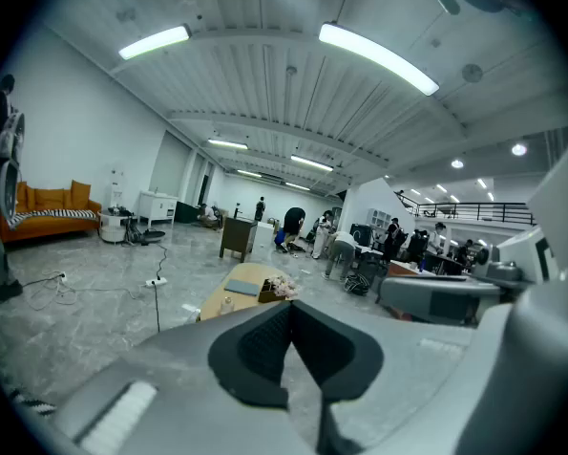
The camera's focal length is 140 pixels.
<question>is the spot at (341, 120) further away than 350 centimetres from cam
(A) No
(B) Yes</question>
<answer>(A)</answer>
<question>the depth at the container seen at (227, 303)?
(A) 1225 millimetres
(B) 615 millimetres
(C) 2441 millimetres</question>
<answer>(B)</answer>
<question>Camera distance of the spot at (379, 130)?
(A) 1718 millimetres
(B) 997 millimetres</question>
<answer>(A)</answer>
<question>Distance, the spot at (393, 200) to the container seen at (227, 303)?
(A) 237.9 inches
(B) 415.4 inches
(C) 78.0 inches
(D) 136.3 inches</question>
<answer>(A)</answer>
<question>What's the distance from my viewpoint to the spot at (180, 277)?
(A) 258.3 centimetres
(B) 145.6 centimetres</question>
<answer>(B)</answer>
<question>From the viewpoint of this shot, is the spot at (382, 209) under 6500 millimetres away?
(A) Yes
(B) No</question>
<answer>(A)</answer>
